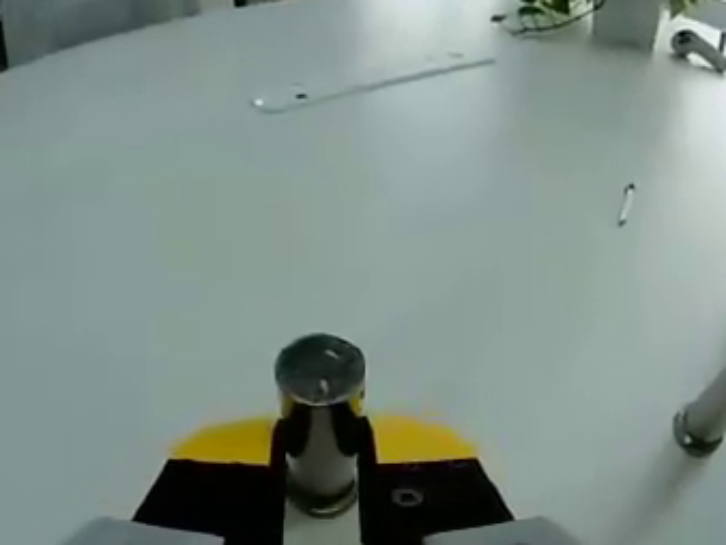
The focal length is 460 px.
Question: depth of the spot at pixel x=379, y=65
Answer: That's 45 cm.

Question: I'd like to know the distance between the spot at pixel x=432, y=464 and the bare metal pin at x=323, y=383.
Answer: Roughly 3 cm.

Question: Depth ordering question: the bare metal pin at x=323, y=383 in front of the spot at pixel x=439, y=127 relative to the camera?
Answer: yep

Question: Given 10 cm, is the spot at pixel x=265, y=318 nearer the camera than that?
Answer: nope

